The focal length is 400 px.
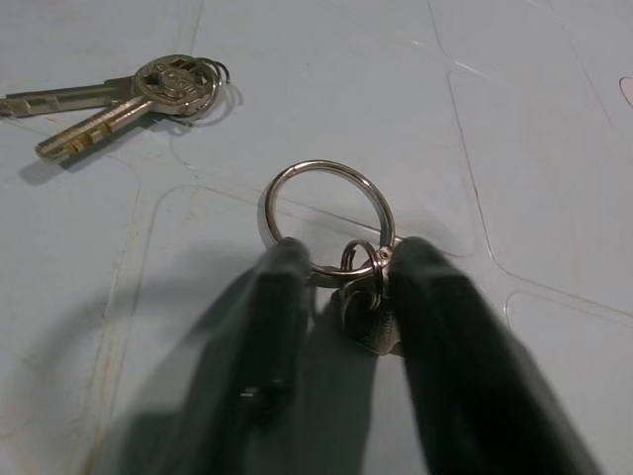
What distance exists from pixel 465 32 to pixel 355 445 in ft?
0.712

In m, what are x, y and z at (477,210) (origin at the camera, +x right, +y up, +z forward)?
(0.062, 0.008, 0.153)

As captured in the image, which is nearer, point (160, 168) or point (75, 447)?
point (75, 447)

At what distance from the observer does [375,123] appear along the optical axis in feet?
0.521

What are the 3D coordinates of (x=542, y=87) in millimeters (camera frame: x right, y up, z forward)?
(124, 79, 219)

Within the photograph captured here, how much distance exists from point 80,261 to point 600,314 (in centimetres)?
17.0

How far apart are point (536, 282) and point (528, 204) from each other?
37 mm

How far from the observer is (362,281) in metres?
0.116

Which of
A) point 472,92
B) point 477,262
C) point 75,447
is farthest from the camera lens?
point 472,92

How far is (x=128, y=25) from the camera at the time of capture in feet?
0.459

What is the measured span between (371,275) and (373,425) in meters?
0.039

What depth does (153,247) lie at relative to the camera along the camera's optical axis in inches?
4.18

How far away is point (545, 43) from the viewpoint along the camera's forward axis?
245 millimetres

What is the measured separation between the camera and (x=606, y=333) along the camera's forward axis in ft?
0.464

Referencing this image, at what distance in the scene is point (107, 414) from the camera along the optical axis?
85 millimetres

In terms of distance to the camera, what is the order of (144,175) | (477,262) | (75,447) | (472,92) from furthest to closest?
(472,92) → (477,262) → (144,175) → (75,447)

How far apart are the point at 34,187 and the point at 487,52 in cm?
21.9

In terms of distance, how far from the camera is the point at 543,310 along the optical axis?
0.139 metres

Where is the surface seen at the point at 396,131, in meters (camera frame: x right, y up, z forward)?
(0.032, 0.041, 0.161)

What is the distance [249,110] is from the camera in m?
0.140

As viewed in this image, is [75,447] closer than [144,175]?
Yes

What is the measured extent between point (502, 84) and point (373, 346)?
0.549ft

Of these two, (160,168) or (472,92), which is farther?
(472,92)
